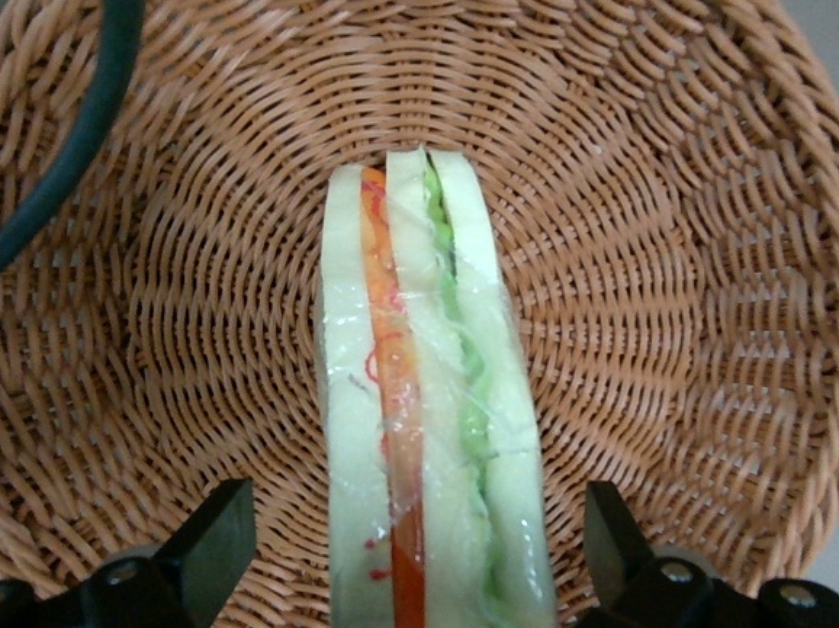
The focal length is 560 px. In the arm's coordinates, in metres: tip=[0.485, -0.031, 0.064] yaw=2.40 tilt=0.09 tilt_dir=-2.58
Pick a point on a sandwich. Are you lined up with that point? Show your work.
Sandwich: at (433, 448)
Going straight down, the gripper lands at: (423, 489)
Offset right in the picture ~ 0.005 m
Offset up in the picture ~ 0.023 m
Picture right, in the arm's axes = (cos(yaw), sin(yaw)) = (cos(2.40), sin(2.40)) = (-0.737, 0.675)
Picture up, in the arm's axes = (-sin(yaw), cos(yaw)) = (-0.675, -0.737)
Move = offset right * picture right + offset up * picture up = 0.005 * (-0.737, 0.675) + 0.023 * (-0.675, -0.737) = (-0.019, -0.014) m
Goal = tip + move = (0.485, -0.031) + (-0.019, -0.014) = (0.466, -0.045) m
Distance to move = sqrt((-0.019)**2 + (-0.014)**2) = 0.024 m
Lined up (within 0.02 m)? 0.024 >= 0.02, so no
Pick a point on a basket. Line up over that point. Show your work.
Basket: at (696, 245)
Going straight down, the gripper lands at: (423, 489)
Offset right in the picture ~ 0.102 m
Offset up in the picture ~ 0.071 m
Picture right, in the arm's axes = (cos(yaw), sin(yaw)) = (cos(2.40), sin(2.40)) = (-0.737, 0.675)
Picture up, in the arm's axes = (-sin(yaw), cos(yaw)) = (-0.675, -0.737)
Move = offset right * picture right + offset up * picture up = 0.102 * (-0.737, 0.675) + 0.071 * (-0.675, -0.737) = (-0.123, 0.017) m
Goal = tip + move = (0.485, -0.031) + (-0.123, 0.017) = (0.362, -0.014) m
Distance to move = sqrt((-0.123)**2 + 0.017**2) = 0.124 m
Lined up before moving (within 0.02 m)? 0.124 >= 0.02, so no
